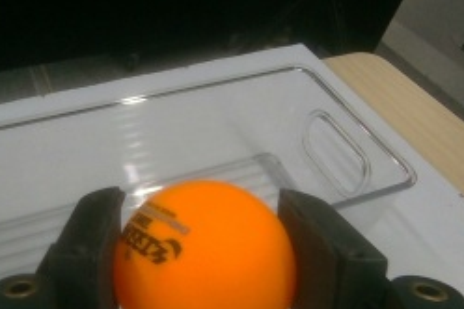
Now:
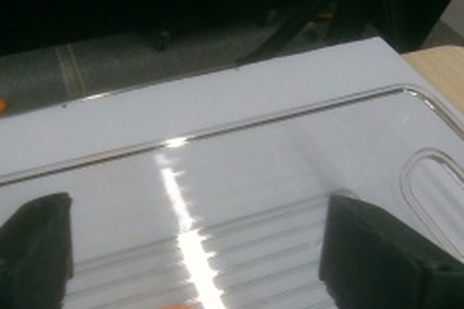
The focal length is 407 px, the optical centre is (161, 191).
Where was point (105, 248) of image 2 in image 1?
[77, 197]
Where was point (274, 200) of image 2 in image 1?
[212, 161]
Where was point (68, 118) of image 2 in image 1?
[45, 104]
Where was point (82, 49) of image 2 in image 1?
[56, 70]
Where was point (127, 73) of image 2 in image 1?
hidden
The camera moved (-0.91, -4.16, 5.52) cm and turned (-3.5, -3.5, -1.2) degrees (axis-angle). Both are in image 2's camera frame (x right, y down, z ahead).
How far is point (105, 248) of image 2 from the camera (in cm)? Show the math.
Match in image 1: (77, 197)
Lens distortion: small
Without the rotation = (77, 197) rotated by (3.5, 3.5, 1.2) degrees = (103, 171)
Disparity in y = 171 - 248 = -77 px
Pixels from centre = 171 - 191 = -20 px
Depth = (focal length * move down - pixels from centre * move ahead) / disparity = (407 * (-4.16) - (-20) * 5.52) / (-77) = (-1693.12 - (-110.4)) / (-77) = -1582.72 / (-77) = 20.6 cm
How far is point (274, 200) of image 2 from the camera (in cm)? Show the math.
Match in image 1: (212, 161)
Lens distortion: small
Without the rotation = (212, 161) rotated by (3.5, 3.5, 1.2) degrees = (239, 137)
Disparity in y = 137 - 200 = -63 px
Pixels from centre = 137 - 191 = -54 px
Depth = (focal length * move down - pixels from centre * move ahead) / disparity = (407 * (-4.16) - (-54) * 5.52) / (-63) = (-1693.12 - (-298.08)) / (-63) = -1395.04 / (-63) = 22.1 cm
